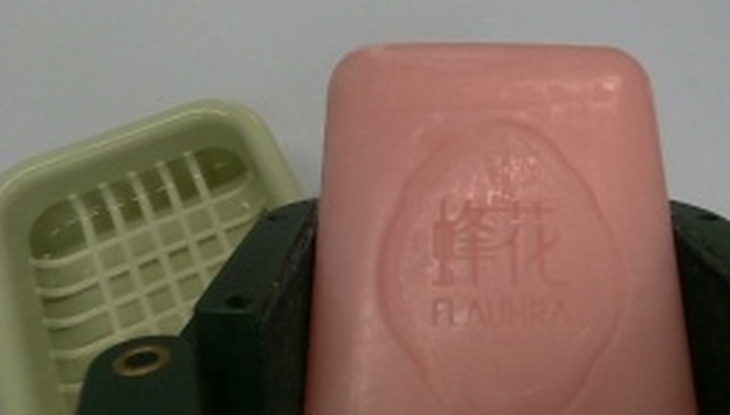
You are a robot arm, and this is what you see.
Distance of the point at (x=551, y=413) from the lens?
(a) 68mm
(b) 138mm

a

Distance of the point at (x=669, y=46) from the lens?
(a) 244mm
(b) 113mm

a

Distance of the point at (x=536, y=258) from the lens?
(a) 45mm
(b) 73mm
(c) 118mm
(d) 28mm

b

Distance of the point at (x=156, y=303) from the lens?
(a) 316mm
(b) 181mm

b

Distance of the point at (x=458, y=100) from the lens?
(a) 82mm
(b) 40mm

a

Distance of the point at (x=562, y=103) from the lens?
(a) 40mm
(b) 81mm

b

